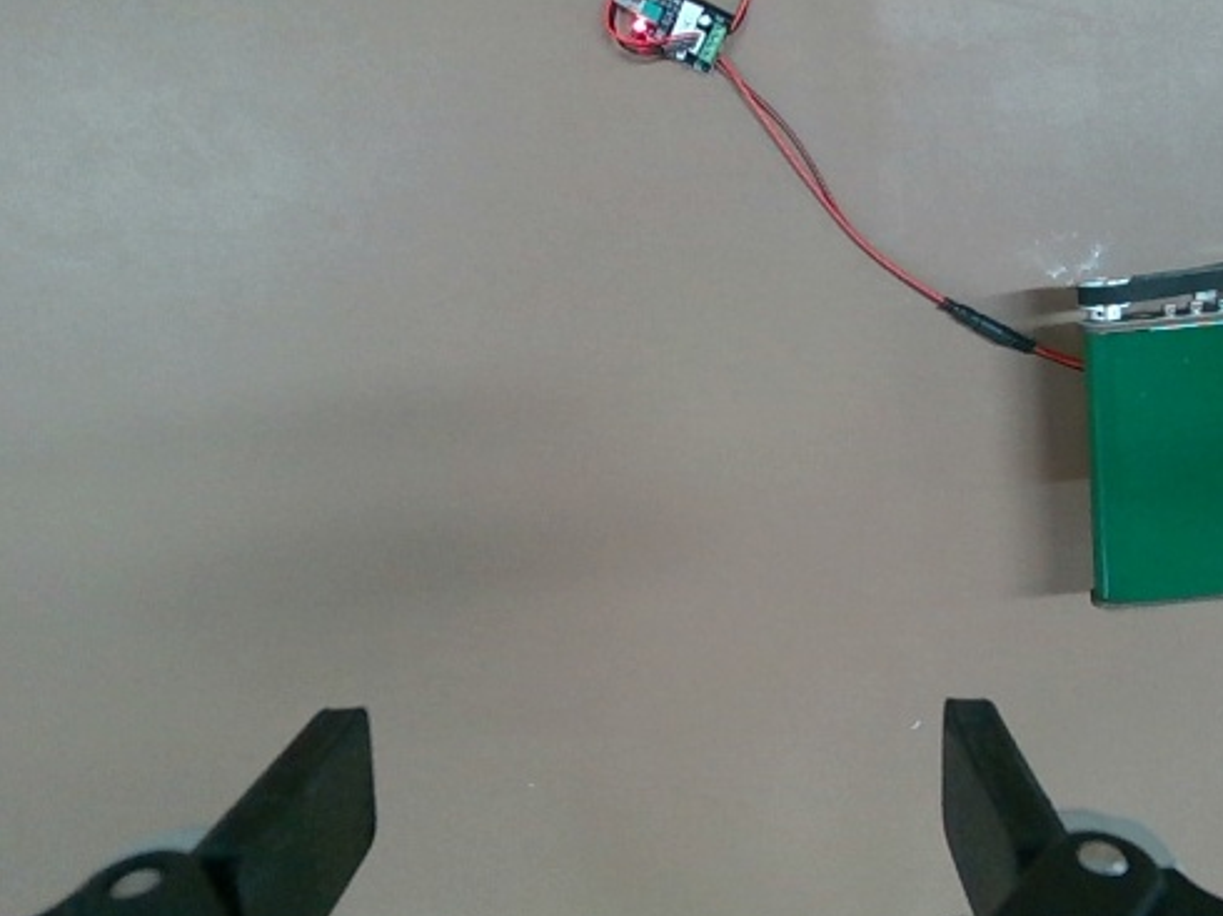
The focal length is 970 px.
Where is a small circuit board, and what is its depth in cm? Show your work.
Pixel: (685, 23)
Edges: (634, 3), (719, 46)
Span in pixels = sqrt((719 - 634)^2 + (46 - 3)^2) = 95 px
True span: about 5.2 cm
Depth = focal length * true span / span in pixels = 970 * 5.2 / 95 = 53.1 cm
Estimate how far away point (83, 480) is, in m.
0.59
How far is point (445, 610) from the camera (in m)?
0.60
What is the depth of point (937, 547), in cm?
59.0
